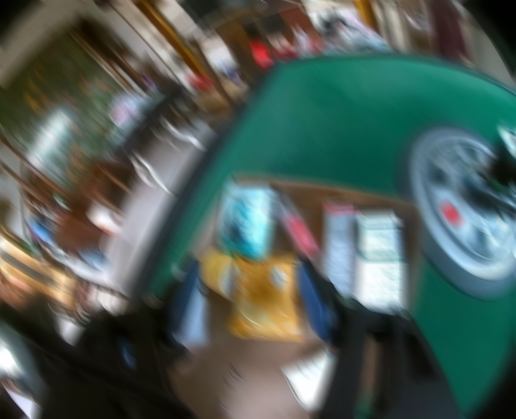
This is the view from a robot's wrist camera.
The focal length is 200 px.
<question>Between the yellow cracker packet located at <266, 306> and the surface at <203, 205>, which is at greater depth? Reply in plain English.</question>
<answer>The surface at <203, 205>, I'd say.</answer>
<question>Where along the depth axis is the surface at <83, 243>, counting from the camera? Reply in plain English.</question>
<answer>It's 1704 mm away.</answer>
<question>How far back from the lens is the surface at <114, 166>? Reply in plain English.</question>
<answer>1947 mm or so.</answer>
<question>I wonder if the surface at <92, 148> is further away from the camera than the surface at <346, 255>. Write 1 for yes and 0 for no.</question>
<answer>1</answer>
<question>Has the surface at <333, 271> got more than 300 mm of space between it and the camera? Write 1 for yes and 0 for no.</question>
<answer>0</answer>
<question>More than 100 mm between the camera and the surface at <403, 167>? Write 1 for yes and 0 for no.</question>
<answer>1</answer>
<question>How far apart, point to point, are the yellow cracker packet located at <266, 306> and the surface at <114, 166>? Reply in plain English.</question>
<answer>It's about 2503 mm.</answer>
